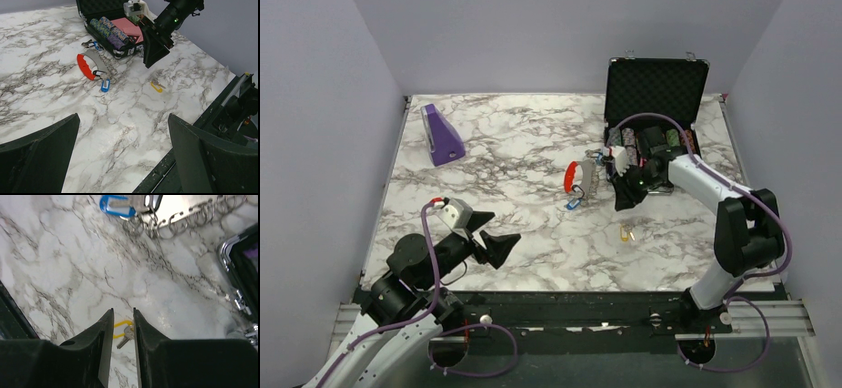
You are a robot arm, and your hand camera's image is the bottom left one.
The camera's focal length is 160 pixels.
| end effector approach distance the yellow key at pixel (121, 325) | 3.5 cm |
| hand lateral shift for the yellow key at pixel (121, 325) | 0.7 cm left |
